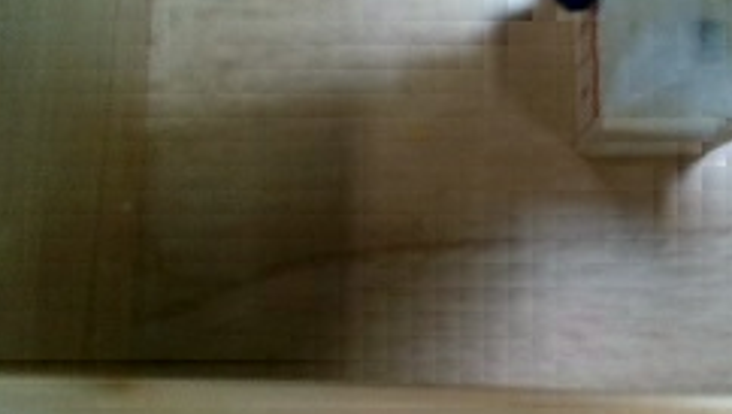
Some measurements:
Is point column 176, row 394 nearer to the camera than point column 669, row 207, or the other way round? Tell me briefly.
Point column 176, row 394, it seems.
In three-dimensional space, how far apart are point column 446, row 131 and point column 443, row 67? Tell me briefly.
approx 0.5 inches
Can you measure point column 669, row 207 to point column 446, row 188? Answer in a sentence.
My estimate is 1.9 inches.
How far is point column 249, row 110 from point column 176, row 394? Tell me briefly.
Close to 4.3 inches.
